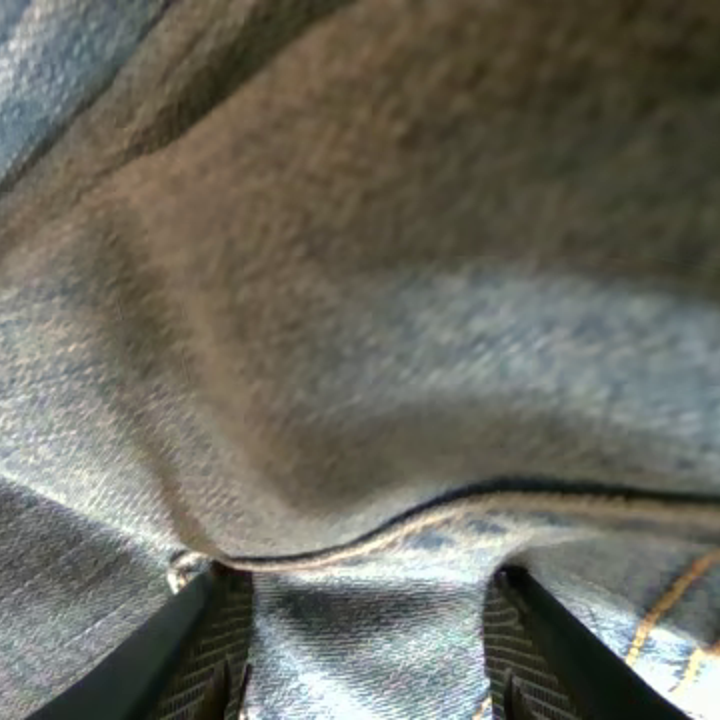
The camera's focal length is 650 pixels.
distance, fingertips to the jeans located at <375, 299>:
4.7 cm
